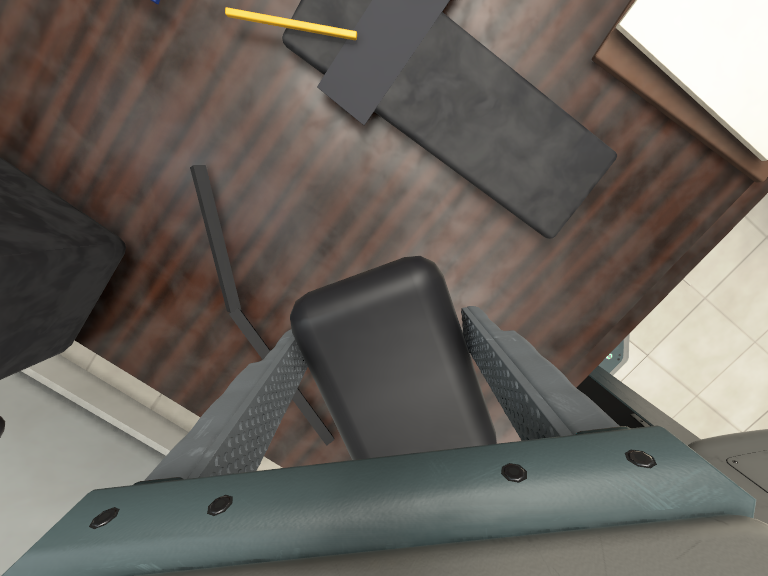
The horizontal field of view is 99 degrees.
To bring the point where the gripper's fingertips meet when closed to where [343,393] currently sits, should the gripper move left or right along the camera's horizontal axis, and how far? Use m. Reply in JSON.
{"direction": "left", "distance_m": 0.022}

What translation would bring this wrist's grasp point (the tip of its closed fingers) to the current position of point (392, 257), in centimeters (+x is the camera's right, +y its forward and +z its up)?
(1.3, 29.0, 7.6)

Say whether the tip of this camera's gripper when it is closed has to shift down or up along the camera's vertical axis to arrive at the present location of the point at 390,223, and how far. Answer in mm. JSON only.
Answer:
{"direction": "up", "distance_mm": 124}

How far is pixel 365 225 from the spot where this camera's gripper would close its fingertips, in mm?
306

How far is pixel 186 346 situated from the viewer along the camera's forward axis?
1.737 feet

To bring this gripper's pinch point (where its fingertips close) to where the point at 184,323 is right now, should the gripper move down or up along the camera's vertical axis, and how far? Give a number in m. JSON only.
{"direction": "down", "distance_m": 0.026}

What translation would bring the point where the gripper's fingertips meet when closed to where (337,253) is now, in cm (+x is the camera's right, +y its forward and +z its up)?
(-7.0, 28.9, 8.1)

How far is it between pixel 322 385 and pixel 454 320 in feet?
0.26

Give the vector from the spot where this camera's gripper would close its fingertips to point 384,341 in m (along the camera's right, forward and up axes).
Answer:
(0.000, -0.034, 0.002)

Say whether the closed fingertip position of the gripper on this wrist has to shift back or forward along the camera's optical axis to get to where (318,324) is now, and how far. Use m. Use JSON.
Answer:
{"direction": "back", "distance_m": 0.036}

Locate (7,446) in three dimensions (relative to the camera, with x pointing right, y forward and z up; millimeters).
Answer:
(-1200, 1054, -505)

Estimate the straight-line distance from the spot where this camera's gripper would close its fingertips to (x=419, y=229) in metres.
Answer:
0.31

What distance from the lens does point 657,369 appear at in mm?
1365

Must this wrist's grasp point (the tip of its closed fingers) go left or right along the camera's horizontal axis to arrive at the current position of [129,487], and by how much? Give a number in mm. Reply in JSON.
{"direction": "left", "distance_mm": 57}

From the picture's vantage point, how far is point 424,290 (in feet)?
0.55

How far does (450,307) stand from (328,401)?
86mm

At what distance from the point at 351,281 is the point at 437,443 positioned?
0.342 feet

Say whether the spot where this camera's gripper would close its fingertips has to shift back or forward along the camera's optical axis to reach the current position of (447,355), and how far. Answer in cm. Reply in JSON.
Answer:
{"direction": "back", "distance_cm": 3.1}

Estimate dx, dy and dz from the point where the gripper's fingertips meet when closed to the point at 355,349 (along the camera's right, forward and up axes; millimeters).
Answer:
(-15, -33, -2)

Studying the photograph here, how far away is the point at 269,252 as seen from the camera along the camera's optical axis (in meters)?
0.49
